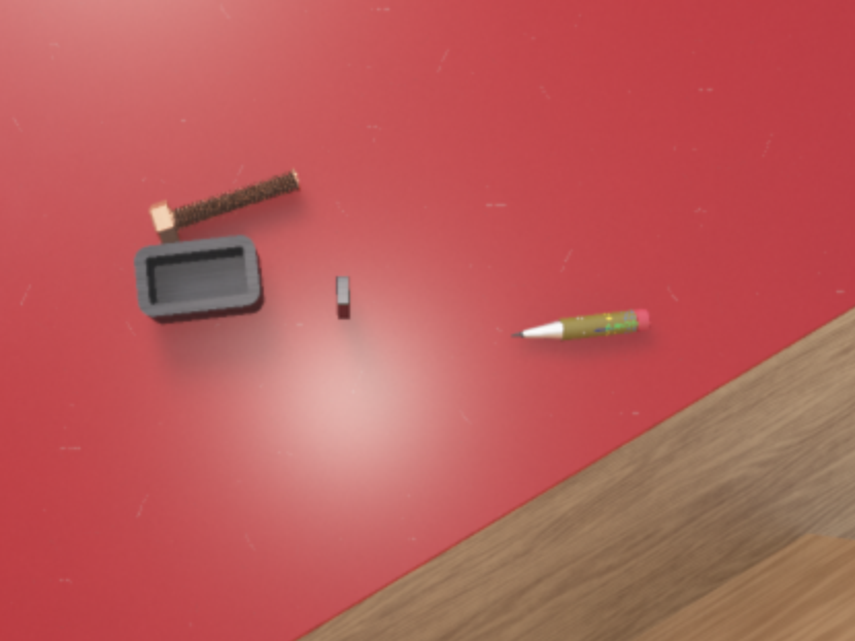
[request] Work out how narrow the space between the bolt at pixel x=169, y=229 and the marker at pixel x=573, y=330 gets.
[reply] 6.4 inches.
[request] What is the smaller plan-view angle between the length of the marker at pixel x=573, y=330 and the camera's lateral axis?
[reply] 7 deg.
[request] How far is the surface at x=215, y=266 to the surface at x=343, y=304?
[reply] 4.1 inches.
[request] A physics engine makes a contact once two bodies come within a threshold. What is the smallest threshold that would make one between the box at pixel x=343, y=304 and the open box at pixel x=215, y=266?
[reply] 1.9 inches.
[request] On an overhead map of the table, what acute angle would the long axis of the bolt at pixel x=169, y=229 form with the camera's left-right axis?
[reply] 19 deg.
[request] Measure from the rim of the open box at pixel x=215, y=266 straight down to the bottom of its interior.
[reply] 1.1 inches.
